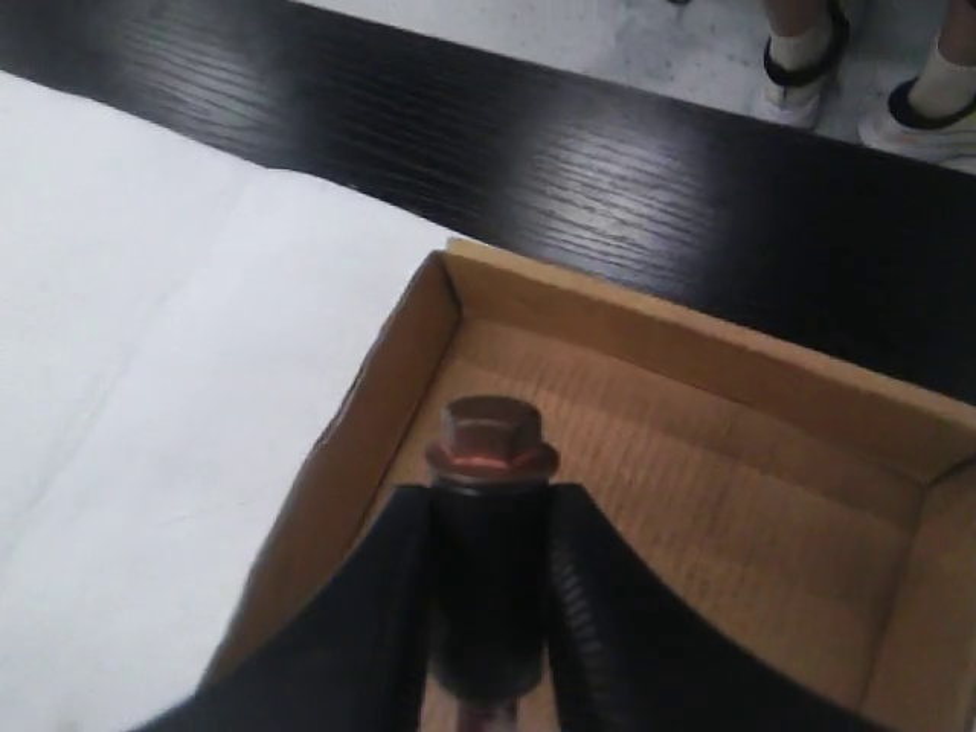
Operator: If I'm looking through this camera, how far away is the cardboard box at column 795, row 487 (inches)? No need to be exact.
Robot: 9 in, roughly.
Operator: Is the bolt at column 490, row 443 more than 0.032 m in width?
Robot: No.
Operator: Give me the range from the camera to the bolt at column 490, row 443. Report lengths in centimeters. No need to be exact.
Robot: 11 cm or so.
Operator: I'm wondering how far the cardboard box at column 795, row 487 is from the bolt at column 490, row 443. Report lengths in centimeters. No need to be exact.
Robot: About 15 cm apart.
